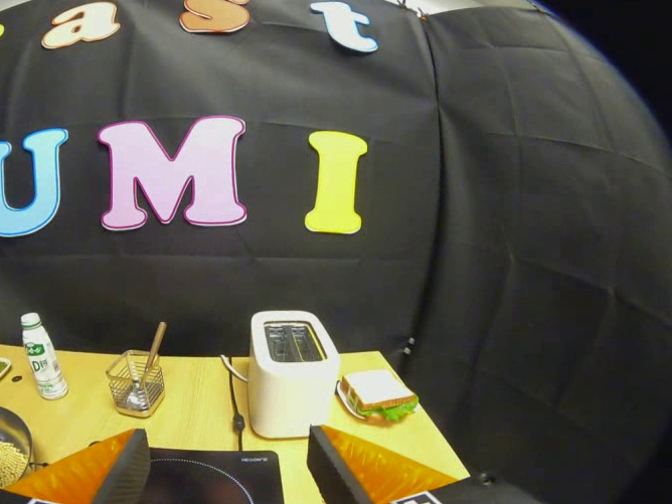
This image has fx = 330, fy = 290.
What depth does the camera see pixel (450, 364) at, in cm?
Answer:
Looks like 95.2 cm.
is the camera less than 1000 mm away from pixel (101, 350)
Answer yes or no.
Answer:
Yes
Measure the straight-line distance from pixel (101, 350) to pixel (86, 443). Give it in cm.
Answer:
~45.7 cm
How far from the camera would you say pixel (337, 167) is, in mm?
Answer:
I'd estimate 911 mm.
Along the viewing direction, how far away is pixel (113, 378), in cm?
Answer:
Approximately 40.7 cm.
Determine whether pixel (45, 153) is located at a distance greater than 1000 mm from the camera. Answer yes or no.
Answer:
No
